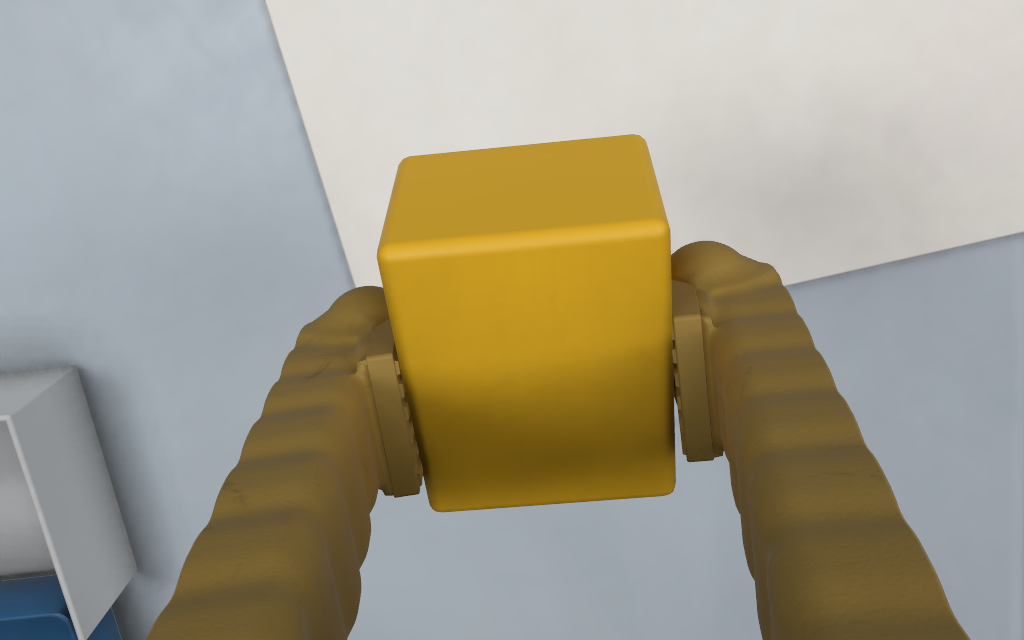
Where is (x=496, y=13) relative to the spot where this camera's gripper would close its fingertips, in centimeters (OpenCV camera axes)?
(-1.6, -17.5, 29.8)

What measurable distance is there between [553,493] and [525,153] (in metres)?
0.075

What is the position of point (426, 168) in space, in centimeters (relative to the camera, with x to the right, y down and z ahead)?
(-1.9, -3.3, 21.1)

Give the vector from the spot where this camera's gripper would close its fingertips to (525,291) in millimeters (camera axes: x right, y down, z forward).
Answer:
(-5, -13, -46)

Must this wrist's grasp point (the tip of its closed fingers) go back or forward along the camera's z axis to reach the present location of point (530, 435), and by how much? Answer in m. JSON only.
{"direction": "back", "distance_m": 0.027}

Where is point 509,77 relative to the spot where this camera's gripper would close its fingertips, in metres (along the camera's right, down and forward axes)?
(-0.009, -0.143, 0.308)

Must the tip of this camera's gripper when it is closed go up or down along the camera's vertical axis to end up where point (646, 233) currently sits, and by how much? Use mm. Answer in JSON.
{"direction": "up", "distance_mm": 24}

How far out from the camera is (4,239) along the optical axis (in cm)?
58.8

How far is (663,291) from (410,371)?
2.10 inches

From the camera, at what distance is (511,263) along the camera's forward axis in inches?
7.23

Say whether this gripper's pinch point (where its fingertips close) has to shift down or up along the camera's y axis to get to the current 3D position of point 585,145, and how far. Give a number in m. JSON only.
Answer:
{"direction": "up", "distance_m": 0.046}

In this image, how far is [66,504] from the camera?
580 mm

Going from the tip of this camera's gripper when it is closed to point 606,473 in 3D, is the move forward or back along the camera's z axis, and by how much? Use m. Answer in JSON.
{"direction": "back", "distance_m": 0.021}

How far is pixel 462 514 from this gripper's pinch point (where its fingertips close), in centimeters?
41.9

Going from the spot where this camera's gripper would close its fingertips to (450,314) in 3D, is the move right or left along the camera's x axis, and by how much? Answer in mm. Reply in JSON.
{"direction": "left", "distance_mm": 19}

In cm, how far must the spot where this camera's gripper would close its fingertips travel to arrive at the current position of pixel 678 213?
34.7

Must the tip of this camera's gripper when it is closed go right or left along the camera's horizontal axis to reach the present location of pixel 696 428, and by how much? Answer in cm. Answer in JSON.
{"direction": "right", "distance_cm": 3.1}

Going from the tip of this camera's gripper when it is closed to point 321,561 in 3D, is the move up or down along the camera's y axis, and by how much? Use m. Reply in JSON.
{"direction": "down", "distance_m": 0.026}

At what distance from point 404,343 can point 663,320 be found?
5.1 cm

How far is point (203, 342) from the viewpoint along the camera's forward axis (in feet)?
1.979
